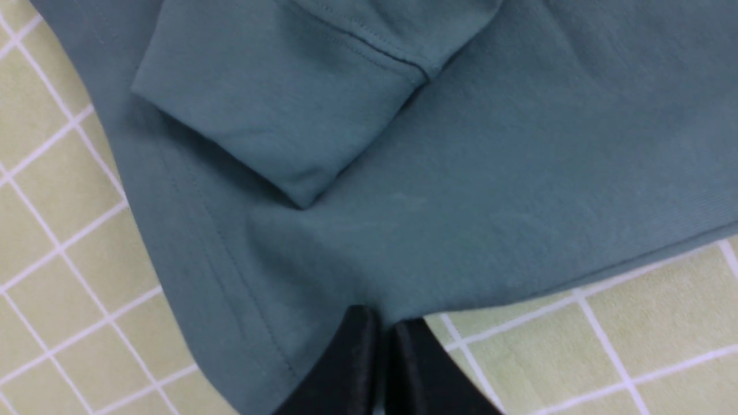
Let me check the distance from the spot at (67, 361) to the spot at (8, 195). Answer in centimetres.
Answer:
roughly 8.7 centimetres
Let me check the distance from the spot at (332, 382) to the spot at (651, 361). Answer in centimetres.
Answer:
roughly 16.2 centimetres
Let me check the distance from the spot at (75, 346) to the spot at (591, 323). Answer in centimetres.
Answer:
roughly 23.8 centimetres
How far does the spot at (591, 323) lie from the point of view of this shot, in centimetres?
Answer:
The camera is 19.8 centimetres from the spot at (591, 323).
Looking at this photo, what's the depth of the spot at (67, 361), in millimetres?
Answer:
262 millimetres, roughly.
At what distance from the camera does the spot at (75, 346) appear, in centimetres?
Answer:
Its depth is about 25.8 centimetres.
